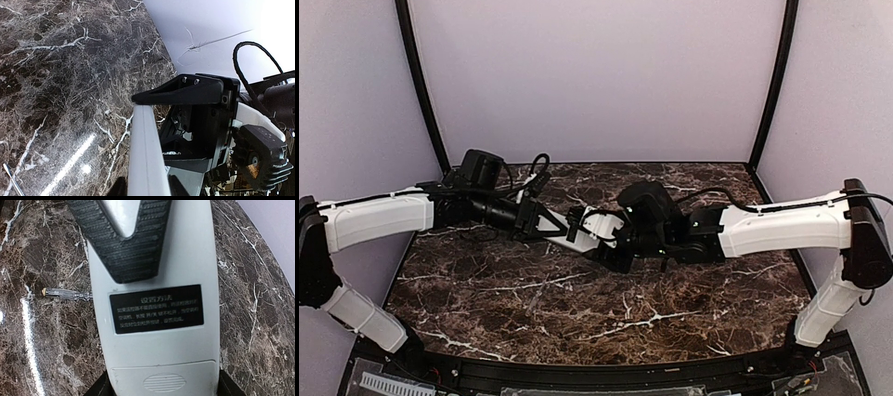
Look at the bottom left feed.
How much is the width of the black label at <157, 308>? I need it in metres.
0.016 m
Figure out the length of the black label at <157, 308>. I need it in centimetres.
3.6 cm
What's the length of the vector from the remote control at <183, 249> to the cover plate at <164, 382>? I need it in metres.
0.058 m
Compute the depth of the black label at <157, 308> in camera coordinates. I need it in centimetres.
7.0 cm
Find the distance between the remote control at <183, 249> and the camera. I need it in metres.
0.068 m
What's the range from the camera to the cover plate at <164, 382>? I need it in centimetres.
7.5 cm
